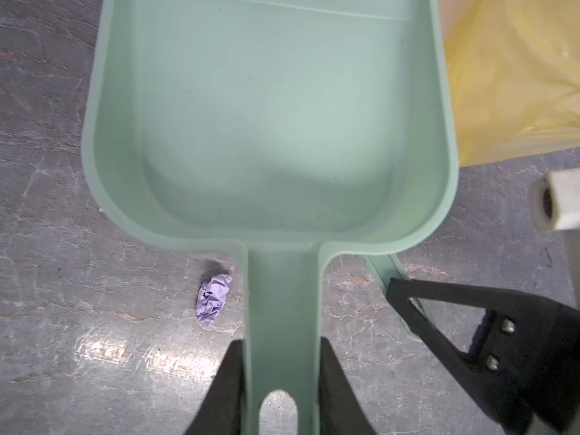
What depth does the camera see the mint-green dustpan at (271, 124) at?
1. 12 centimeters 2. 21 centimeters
1. 12 centimeters
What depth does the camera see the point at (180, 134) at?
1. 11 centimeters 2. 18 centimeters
1. 11 centimeters
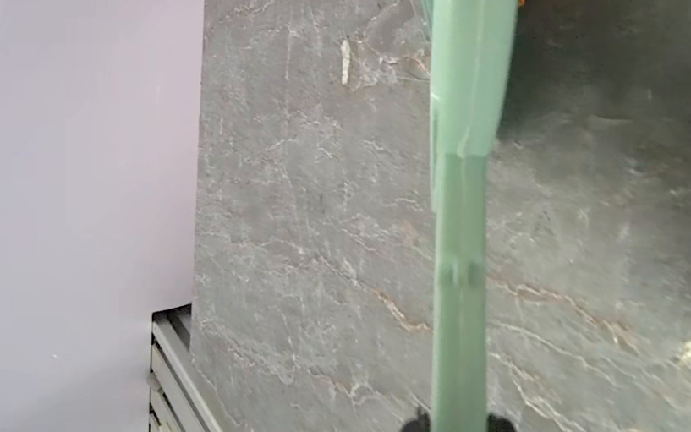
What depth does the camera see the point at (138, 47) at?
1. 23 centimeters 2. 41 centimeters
2. 41 centimeters
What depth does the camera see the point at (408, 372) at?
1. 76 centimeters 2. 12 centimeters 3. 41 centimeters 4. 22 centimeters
4. 22 centimeters
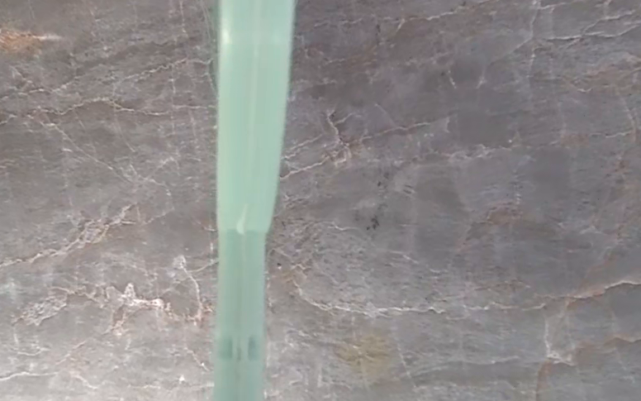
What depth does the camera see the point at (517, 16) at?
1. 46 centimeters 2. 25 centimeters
2. 25 centimeters
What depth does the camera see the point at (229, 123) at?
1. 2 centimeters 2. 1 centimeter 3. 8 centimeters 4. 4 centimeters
3. 8 centimeters
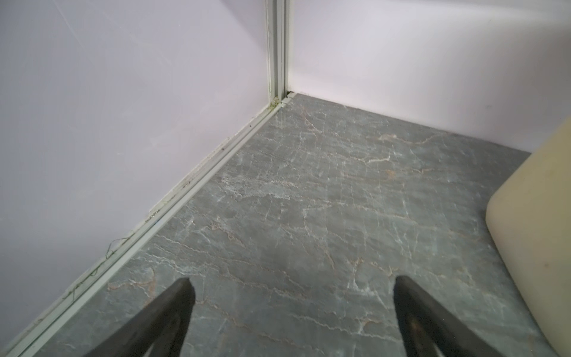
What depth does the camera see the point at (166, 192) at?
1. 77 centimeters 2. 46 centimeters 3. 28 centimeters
3. 28 centimeters
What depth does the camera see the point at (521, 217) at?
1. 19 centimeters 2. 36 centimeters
1. 19 centimeters
